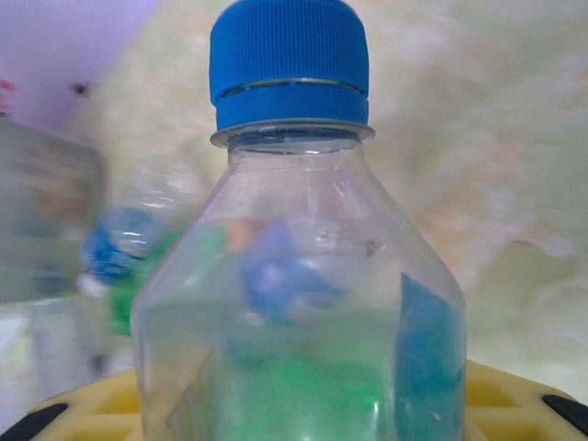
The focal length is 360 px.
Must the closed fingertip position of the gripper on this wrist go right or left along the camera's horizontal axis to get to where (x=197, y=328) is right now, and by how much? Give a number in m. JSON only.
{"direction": "left", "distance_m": 0.018}

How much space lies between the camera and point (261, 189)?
70mm

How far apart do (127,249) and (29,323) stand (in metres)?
0.389

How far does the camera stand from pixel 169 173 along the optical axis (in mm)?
295

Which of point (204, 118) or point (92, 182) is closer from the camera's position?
point (204, 118)

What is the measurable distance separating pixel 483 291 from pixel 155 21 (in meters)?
0.452

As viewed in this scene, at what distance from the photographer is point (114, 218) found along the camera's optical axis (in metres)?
0.297

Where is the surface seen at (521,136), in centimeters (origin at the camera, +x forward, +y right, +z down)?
(17.4, 11.0, -4.2)

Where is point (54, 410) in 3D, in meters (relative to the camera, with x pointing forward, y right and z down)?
(0.062, -0.042, 0.033)

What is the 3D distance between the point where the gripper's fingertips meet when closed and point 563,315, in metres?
0.131

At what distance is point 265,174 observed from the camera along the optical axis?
7.1 cm

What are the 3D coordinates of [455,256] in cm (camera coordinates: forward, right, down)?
(18.6, 8.3, 1.9)

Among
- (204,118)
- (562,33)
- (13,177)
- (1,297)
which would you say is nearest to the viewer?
(562,33)

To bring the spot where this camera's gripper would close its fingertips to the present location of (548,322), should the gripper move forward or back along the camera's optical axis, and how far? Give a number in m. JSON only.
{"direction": "forward", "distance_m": 0.065}

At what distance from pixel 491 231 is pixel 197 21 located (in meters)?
0.349

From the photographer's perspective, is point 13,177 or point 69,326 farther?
point 69,326

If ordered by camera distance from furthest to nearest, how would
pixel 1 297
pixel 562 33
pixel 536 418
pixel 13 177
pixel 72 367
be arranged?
pixel 72 367 > pixel 1 297 > pixel 13 177 > pixel 562 33 > pixel 536 418

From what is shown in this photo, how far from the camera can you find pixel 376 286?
0.203ft

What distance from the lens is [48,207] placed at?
1.272 ft

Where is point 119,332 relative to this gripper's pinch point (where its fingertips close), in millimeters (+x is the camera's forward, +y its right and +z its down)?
(199, -147, 55)

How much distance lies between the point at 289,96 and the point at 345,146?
0.057 feet

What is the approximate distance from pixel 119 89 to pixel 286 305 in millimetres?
497

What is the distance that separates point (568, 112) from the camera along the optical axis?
0.164 metres

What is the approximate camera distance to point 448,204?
0.627 ft

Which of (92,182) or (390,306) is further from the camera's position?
(92,182)

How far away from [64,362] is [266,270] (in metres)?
0.518

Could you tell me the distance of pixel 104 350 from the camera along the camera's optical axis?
395 millimetres
